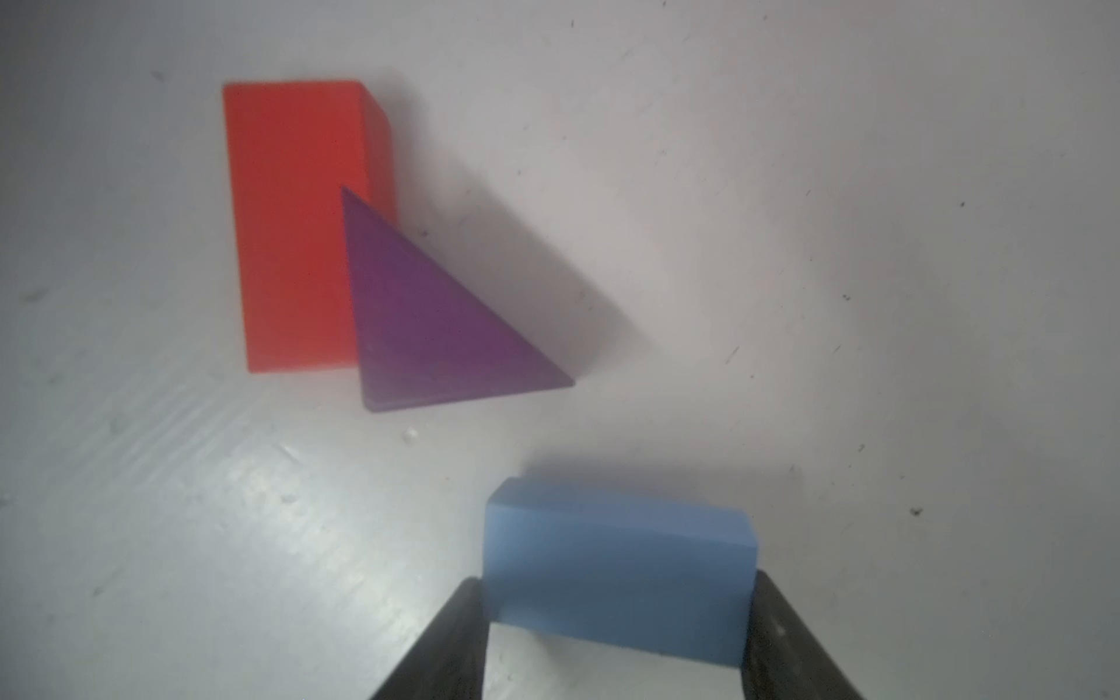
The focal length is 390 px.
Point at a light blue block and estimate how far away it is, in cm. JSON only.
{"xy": [608, 567], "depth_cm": 8.4}
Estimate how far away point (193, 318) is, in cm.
9.3
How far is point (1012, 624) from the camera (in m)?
0.12
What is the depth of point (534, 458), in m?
0.10
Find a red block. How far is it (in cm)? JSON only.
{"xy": [309, 139], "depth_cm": 8.2}
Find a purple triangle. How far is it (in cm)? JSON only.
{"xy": [422, 346], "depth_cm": 7.8}
